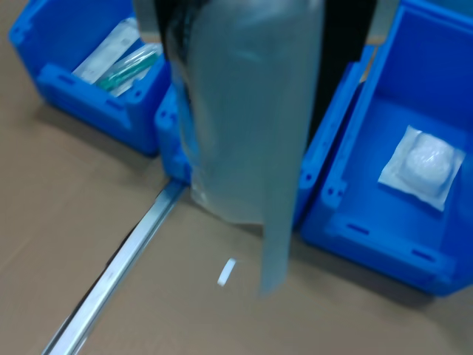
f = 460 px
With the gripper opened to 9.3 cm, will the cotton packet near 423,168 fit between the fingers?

yes

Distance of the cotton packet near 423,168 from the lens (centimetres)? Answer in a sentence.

The z-distance from the camera to the cotton packet near 423,168 is 48.0 cm.

